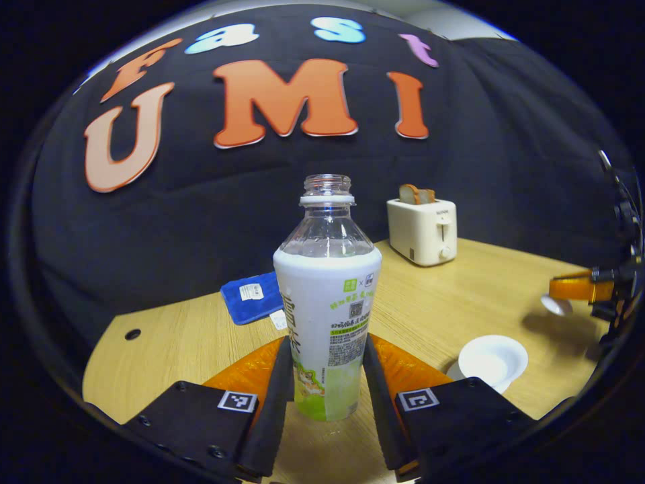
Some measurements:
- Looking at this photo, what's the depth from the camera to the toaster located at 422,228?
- The camera is 0.424m from the toaster located at 422,228.
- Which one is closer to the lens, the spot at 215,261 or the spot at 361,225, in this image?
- The spot at 215,261, it seems.
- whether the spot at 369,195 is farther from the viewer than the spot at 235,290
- yes
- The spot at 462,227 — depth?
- About 0.626m.
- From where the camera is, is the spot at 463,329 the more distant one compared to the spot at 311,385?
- yes
